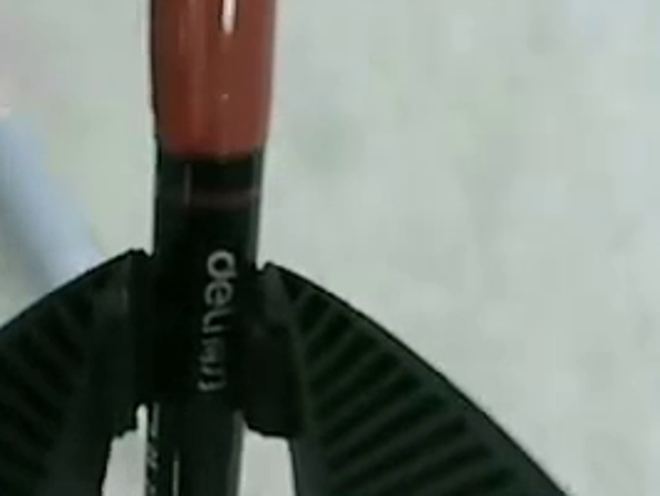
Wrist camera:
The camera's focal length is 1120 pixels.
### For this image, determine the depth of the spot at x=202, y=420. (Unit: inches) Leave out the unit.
5.2

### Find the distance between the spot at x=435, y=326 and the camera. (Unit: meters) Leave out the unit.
0.237

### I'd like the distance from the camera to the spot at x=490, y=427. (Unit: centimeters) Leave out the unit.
10.4

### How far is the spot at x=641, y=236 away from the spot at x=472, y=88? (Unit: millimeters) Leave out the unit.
47

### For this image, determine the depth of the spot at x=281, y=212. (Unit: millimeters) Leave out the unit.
233

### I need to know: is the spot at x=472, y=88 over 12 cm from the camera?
Yes.

